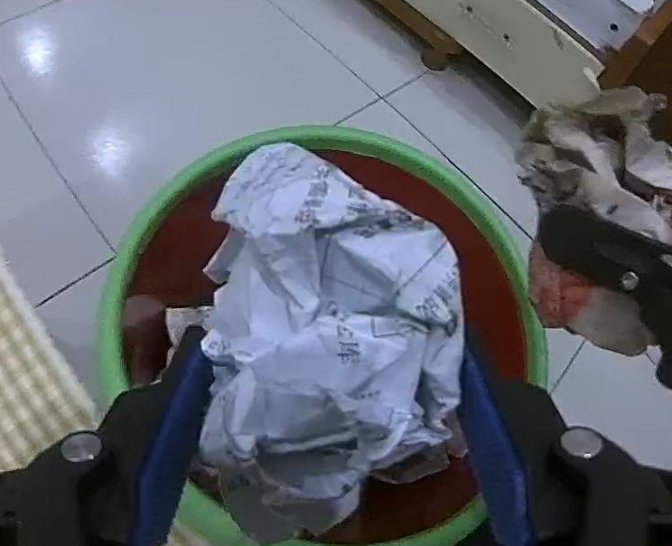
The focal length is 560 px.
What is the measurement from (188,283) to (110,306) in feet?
0.318

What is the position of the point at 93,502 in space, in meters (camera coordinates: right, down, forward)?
(-0.035, 0.035, 0.071)

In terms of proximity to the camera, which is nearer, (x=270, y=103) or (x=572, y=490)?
(x=572, y=490)

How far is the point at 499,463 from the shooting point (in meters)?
0.083

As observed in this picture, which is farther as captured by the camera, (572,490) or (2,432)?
(2,432)

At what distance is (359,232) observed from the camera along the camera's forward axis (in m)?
0.103

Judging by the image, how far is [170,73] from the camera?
0.949 metres

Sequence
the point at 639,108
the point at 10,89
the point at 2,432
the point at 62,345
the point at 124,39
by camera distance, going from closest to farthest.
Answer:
the point at 639,108
the point at 2,432
the point at 62,345
the point at 10,89
the point at 124,39

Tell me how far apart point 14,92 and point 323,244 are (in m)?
0.981

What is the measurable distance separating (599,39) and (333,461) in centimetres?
106.3

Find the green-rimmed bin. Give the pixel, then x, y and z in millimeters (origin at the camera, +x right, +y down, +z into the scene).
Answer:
(122, 264), at (-106, -2, 263)

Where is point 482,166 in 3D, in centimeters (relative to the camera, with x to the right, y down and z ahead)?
(28.8, -20.4, 105.0)

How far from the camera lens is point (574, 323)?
170 mm

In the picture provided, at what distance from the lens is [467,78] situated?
1167 mm

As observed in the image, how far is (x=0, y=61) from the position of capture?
0.858 m

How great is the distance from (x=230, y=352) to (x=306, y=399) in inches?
0.78

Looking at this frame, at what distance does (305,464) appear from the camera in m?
0.096

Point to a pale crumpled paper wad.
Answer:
(330, 318)

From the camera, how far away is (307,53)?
1064 millimetres
